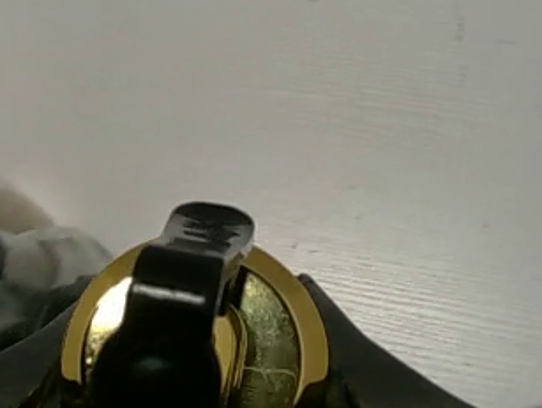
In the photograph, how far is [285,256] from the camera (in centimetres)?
46.5

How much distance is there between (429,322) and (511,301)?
0.170ft

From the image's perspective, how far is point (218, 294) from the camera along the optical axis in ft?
0.277

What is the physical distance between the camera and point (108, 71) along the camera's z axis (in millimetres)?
535

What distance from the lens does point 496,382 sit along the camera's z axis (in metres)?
0.421

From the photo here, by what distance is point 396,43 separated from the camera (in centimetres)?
50.9

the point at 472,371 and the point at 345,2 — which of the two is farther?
the point at 345,2

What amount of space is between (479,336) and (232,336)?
37.1 centimetres

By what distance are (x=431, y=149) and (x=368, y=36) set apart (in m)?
0.101

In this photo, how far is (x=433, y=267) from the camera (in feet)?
1.475

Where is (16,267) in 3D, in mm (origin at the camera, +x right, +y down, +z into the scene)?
(-87, 22, 233)

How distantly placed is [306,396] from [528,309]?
37.2 cm

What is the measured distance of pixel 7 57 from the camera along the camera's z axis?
1.818 ft

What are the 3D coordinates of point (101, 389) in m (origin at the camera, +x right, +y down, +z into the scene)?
(-0.021, 0.023, 0.085)

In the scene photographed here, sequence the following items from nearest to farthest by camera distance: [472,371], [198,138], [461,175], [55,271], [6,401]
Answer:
[6,401] → [55,271] → [472,371] → [461,175] → [198,138]

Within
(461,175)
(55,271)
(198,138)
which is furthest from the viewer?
(198,138)

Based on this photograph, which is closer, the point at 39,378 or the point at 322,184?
the point at 39,378

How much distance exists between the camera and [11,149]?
523 mm

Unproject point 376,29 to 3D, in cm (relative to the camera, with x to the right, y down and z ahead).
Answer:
(7.8, -12.9, 51.6)

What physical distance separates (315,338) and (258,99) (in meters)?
0.419

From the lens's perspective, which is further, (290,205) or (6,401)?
(290,205)

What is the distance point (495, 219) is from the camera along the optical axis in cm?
45.5
